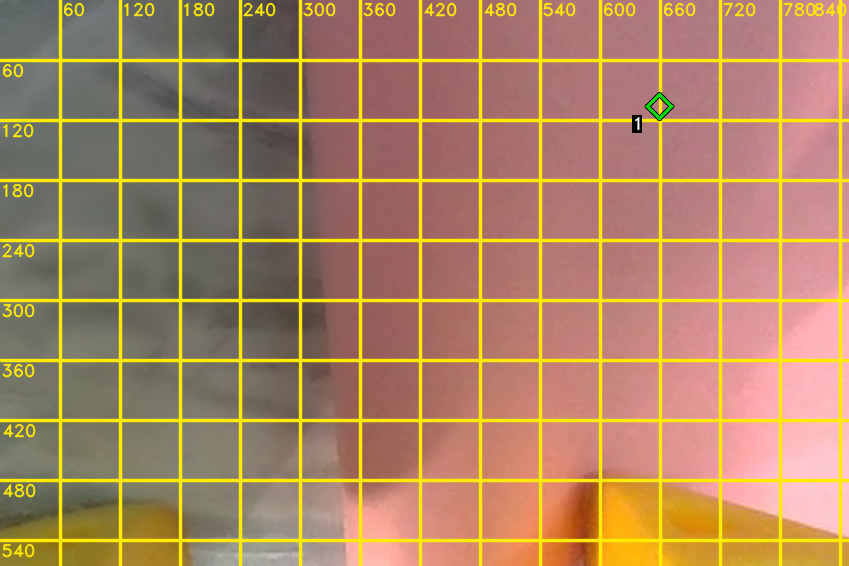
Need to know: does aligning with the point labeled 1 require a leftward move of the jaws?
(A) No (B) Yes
A
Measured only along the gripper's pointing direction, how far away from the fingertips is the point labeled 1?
0.009 m
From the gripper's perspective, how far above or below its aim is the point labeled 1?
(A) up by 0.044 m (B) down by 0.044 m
A
